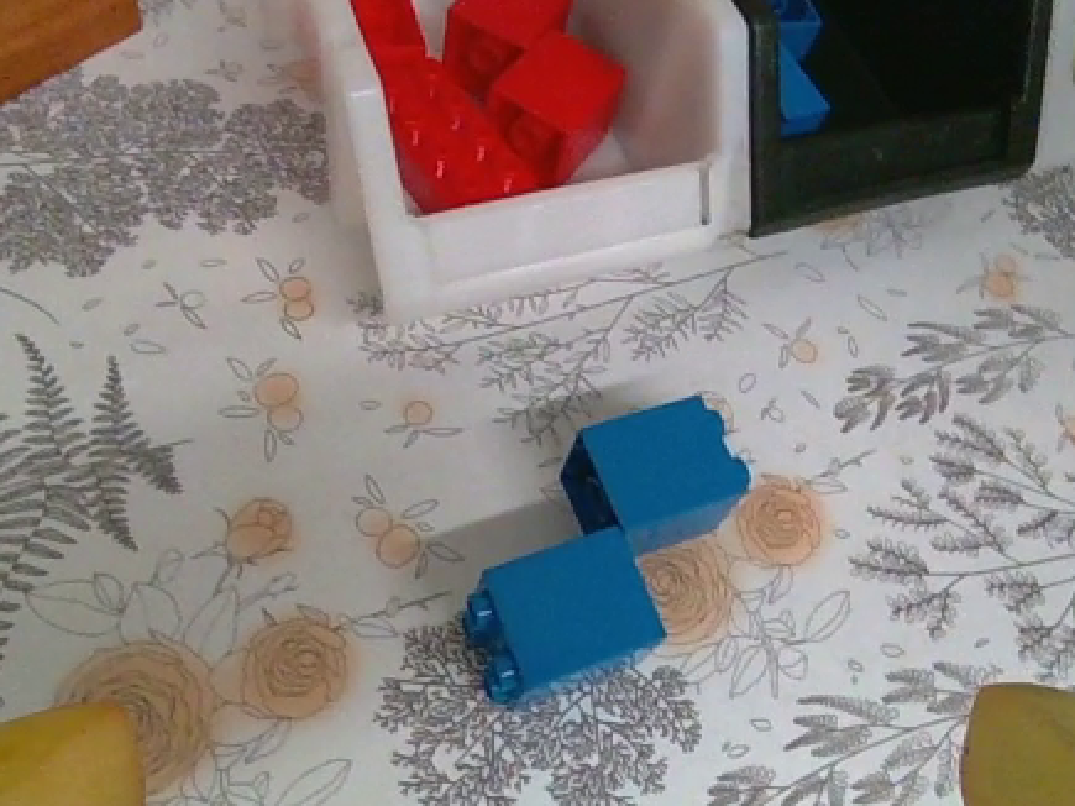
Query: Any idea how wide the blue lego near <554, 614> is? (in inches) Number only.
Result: 1.2
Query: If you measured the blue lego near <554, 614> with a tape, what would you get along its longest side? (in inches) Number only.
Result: 2.0
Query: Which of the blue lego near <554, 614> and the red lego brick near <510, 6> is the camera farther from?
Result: red lego brick
